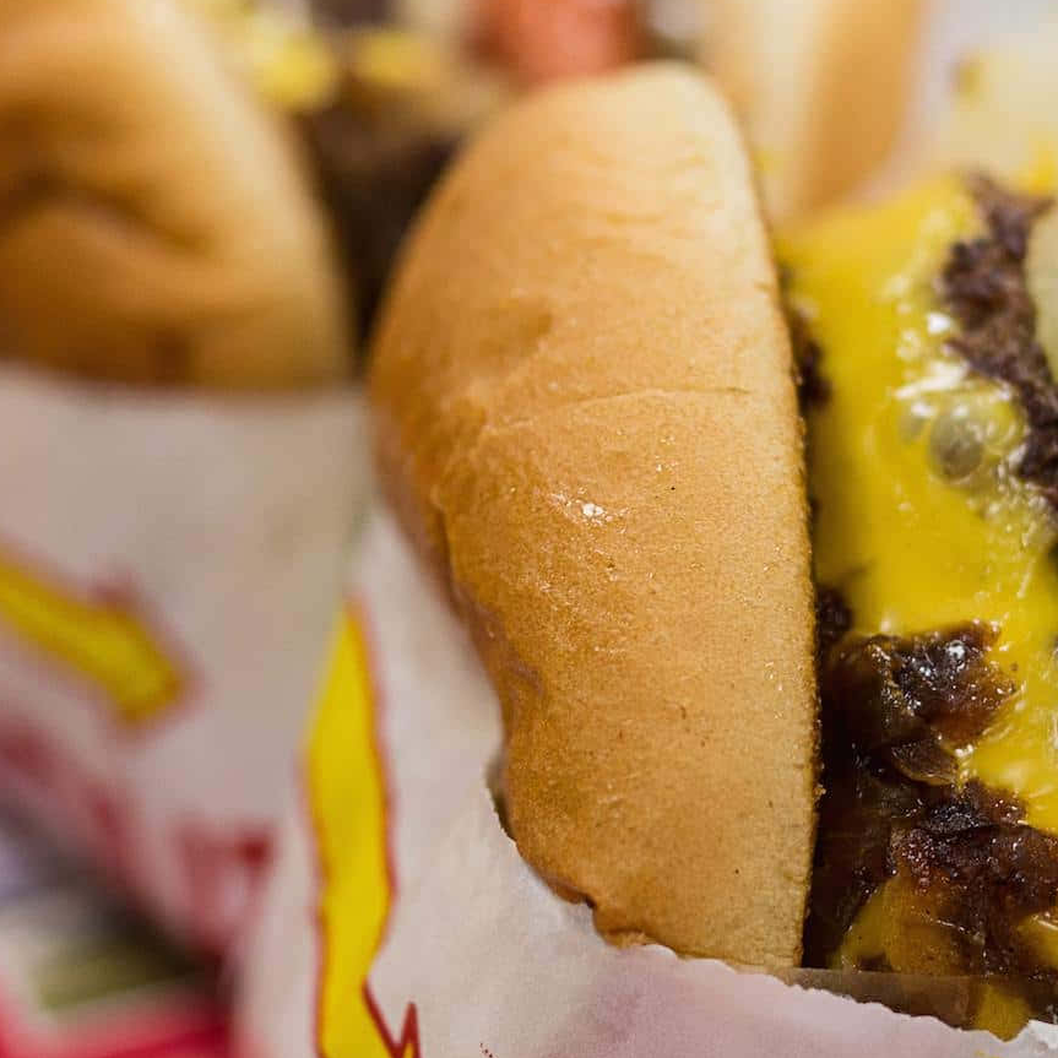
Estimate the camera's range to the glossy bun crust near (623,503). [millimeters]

230 mm

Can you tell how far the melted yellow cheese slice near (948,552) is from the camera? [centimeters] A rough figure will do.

24 cm

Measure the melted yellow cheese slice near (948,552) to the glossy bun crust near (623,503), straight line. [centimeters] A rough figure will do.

3 cm

